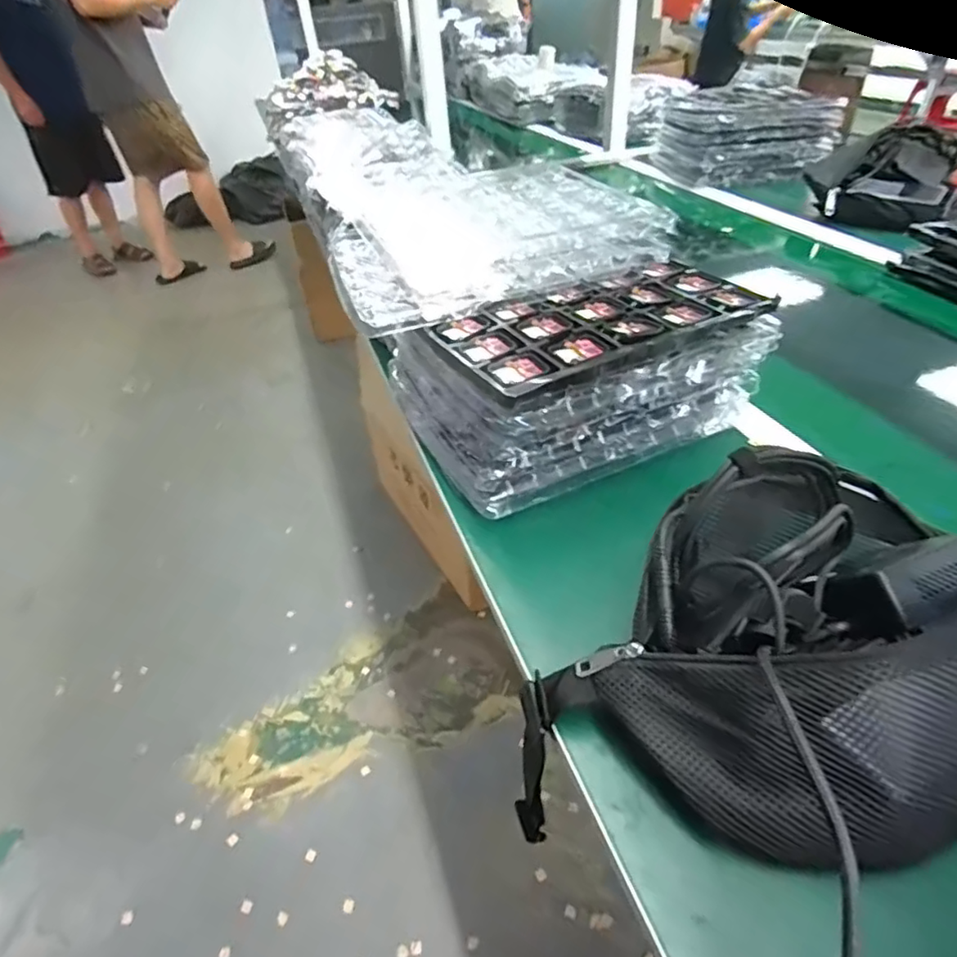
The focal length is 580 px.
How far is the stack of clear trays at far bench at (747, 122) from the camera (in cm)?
124.4
